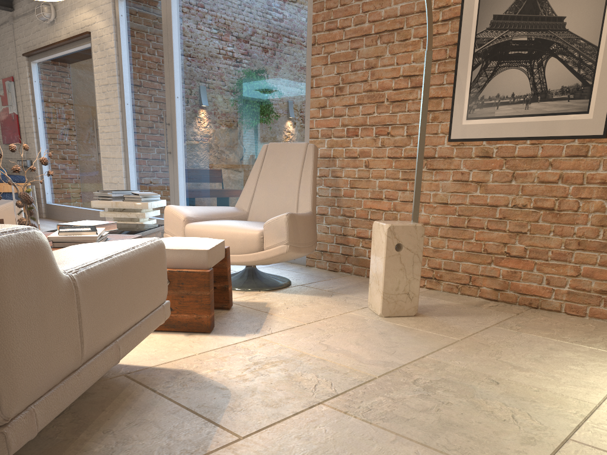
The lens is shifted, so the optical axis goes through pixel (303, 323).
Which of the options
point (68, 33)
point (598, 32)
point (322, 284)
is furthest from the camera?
point (68, 33)

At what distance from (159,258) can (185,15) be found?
4.22 m

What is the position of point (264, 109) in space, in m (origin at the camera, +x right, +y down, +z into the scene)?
(-0.35, -1.88, 4.55)

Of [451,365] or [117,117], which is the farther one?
[117,117]

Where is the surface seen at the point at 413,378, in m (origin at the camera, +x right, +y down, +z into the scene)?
(0.43, 0.22, 2.04)

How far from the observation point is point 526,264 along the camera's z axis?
317 cm

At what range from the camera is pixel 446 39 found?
3.24 meters

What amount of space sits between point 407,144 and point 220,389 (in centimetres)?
245

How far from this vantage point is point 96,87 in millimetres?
6224

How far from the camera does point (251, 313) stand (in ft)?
9.59

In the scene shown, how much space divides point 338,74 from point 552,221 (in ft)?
6.28

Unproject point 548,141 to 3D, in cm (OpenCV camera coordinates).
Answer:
(140, -104, 295)

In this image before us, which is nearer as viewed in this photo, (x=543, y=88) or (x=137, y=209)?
(x=543, y=88)

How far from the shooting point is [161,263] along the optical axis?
6.30ft

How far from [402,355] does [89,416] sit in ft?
4.29

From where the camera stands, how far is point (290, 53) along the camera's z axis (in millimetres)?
4226

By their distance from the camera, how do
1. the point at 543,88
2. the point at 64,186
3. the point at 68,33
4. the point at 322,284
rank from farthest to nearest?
1. the point at 64,186
2. the point at 68,33
3. the point at 322,284
4. the point at 543,88

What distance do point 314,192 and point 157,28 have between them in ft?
10.1

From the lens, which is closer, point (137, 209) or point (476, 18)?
point (476, 18)

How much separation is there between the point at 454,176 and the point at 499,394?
1.92m

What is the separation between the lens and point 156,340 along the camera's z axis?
241cm

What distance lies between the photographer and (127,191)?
461 centimetres

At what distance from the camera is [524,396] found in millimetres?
1899
